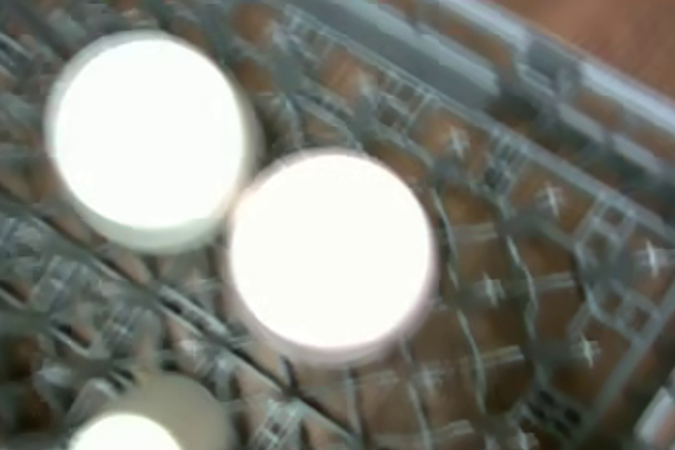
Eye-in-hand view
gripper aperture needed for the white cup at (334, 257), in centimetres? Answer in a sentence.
To grasp the white cup at (334, 257), the gripper must open about 10.0 cm.
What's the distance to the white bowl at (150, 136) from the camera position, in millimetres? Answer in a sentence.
The camera is separated from the white bowl at (150, 136) by 314 mm.
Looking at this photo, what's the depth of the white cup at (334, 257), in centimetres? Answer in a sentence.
From where the picture was taken, the white cup at (334, 257) is about 30.1 cm away.
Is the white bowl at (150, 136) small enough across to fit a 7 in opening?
yes
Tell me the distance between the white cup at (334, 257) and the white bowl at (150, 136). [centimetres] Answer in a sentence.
The white bowl at (150, 136) lies at a distance from the white cup at (334, 257) of about 11.1 cm.
